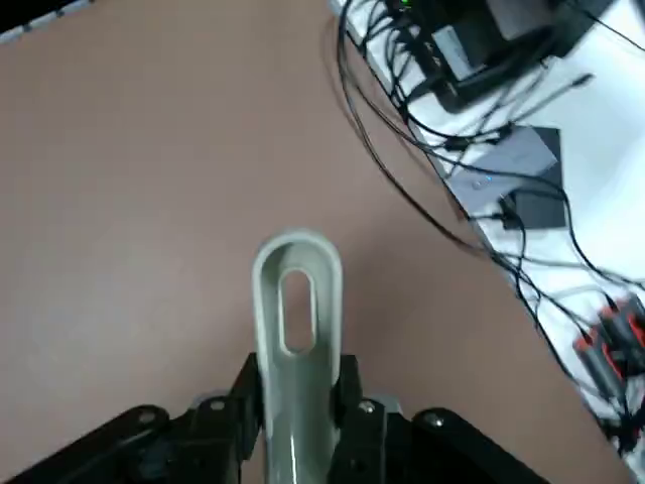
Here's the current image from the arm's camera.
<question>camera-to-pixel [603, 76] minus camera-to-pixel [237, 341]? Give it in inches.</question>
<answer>6.1</answer>
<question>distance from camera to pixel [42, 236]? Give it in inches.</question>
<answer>17.2</answer>
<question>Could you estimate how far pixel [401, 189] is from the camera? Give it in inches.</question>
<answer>21.3</answer>
